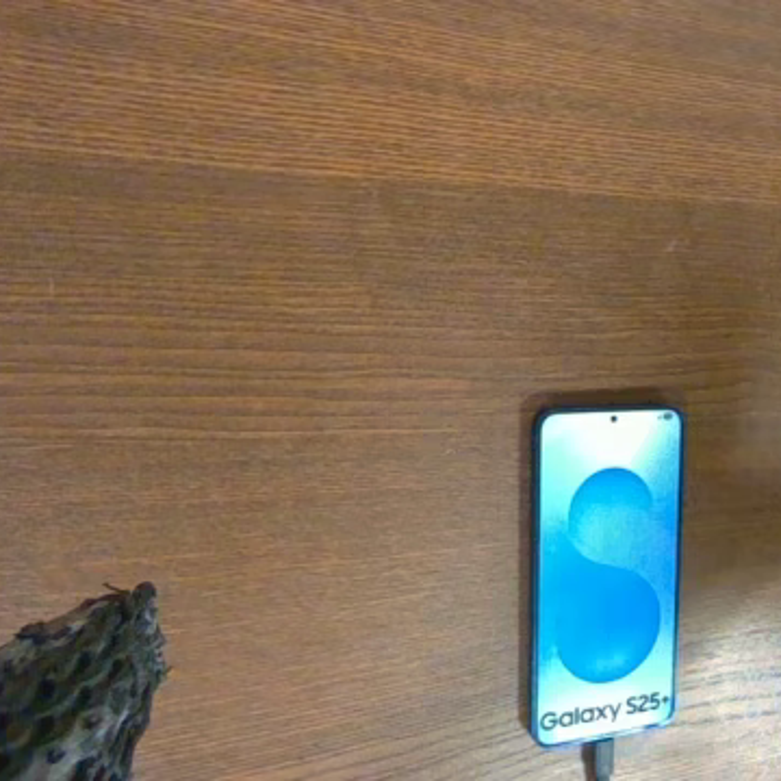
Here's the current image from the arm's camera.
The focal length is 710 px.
Q1. What's the range from the camera to the close phone at <610, 452> (cm)?
A1. Depth: 32.2 centimeters.

Q2. Compute the real length of the close phone at <610, 452>. I need it in cm.
A2. Somewhere around 15.7 centimeters.

